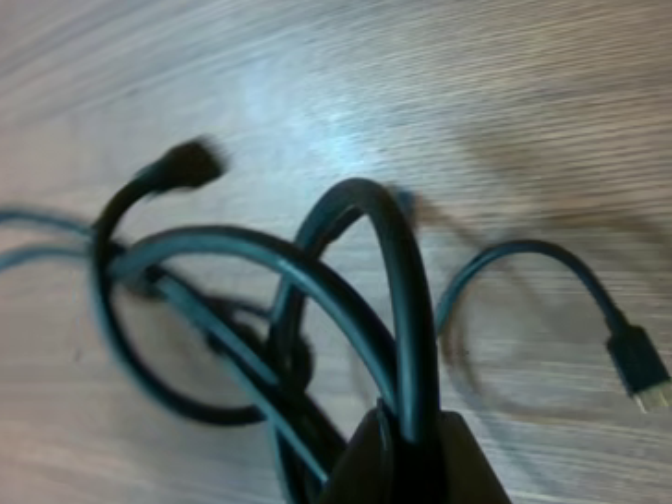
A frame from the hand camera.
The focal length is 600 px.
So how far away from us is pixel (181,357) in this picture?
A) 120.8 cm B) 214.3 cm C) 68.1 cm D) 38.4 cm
D

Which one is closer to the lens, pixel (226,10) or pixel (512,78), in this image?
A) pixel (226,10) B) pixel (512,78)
B

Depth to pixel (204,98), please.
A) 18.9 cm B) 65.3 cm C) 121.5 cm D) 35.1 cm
D

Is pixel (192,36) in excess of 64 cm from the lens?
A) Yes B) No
B

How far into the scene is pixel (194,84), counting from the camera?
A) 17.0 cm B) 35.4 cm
B

